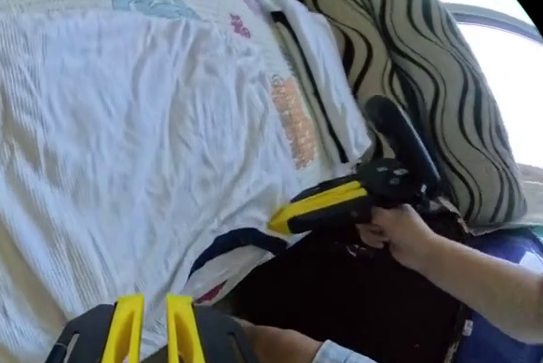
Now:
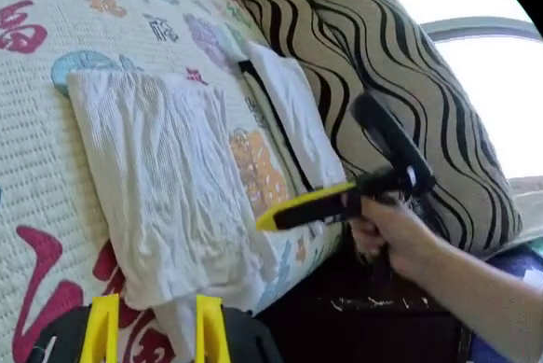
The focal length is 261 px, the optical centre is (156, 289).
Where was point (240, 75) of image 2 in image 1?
[273, 24]
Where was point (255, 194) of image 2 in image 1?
[291, 138]
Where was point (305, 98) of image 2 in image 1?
[333, 53]
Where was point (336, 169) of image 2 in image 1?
[360, 125]
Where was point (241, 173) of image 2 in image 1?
[280, 116]
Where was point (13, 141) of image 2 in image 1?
[85, 64]
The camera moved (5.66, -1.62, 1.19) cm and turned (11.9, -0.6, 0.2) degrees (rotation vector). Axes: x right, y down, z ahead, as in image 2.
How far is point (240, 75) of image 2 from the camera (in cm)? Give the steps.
In image 1: (273, 24)
Lens distortion: too large to triangulate
Depth by eye ≈ 34.8 cm
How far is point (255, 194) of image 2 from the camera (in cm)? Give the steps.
In image 1: (291, 138)
Lens distortion: too large to triangulate
Depth by eye ≈ 32.3 cm
